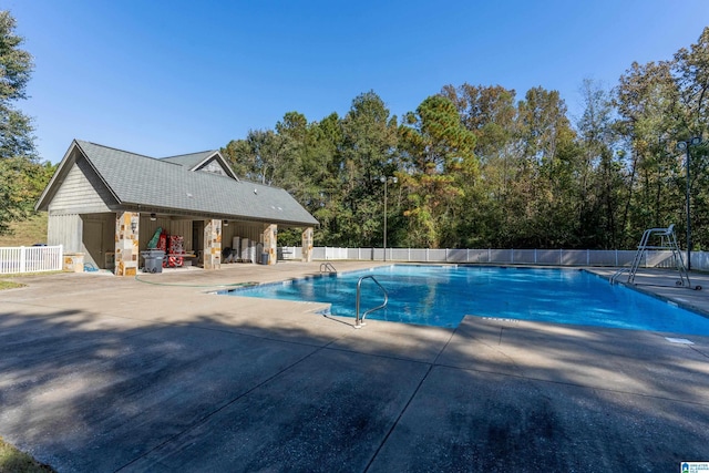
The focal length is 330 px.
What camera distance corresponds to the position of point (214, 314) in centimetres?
618

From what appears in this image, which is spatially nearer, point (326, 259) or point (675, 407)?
point (675, 407)

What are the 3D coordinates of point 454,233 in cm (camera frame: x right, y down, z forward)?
(826, -27, 2758)

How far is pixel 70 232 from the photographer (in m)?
14.6

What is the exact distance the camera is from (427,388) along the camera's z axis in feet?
10.2

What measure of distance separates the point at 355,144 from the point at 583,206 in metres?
19.3

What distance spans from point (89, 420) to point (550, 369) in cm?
425

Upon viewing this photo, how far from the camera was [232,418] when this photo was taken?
2568mm

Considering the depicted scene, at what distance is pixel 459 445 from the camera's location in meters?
2.21

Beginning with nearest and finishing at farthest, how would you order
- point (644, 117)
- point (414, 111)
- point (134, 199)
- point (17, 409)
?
1. point (17, 409)
2. point (134, 199)
3. point (644, 117)
4. point (414, 111)

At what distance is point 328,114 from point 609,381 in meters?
38.6

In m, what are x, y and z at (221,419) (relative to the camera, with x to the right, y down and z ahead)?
(-1.02, 1.39, 2.55)

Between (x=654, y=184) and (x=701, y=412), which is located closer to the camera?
(x=701, y=412)

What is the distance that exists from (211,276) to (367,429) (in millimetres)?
12189

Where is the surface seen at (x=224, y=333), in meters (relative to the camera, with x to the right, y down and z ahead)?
(-1.90, 1.42, 4.89)

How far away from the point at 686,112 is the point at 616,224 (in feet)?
25.2

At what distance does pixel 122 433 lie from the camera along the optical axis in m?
2.35

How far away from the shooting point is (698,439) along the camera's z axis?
7.52ft

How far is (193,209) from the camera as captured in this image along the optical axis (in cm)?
1460

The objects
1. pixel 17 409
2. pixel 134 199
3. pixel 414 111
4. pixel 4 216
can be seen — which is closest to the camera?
pixel 17 409

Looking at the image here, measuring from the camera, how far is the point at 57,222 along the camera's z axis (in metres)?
15.0

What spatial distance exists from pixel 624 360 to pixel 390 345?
2727mm
